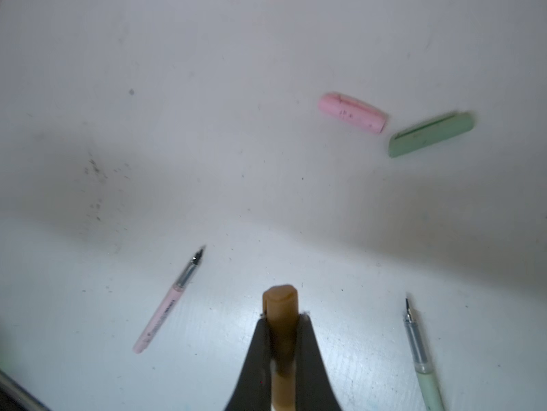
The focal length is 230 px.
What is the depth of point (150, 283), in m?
0.245
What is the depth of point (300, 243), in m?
0.202
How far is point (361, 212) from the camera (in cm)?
19.0
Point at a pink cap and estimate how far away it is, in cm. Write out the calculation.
Position in the image: (340, 106)
Endpoints: (321, 98), (384, 124)
Apparent size = sqrt((384 - 321)^2 + (124 - 98)^2) = 68 px
Physical size: about 5.7 cm
Depth = focal length * physical size / apparent size = 230 * 5.7 / 68 = 19.3 cm
